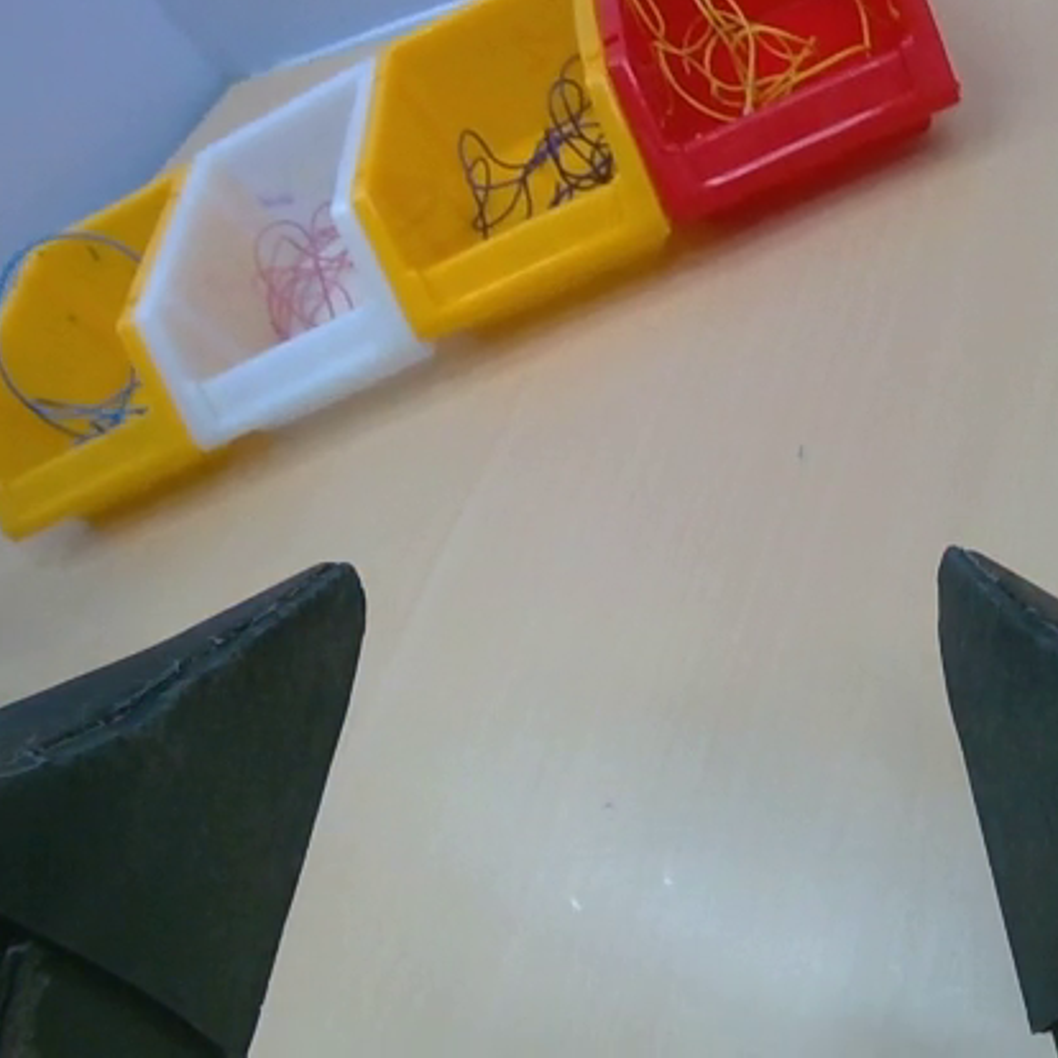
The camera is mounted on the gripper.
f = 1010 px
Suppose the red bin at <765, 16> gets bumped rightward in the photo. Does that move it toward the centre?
no
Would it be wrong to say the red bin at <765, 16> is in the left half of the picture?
yes
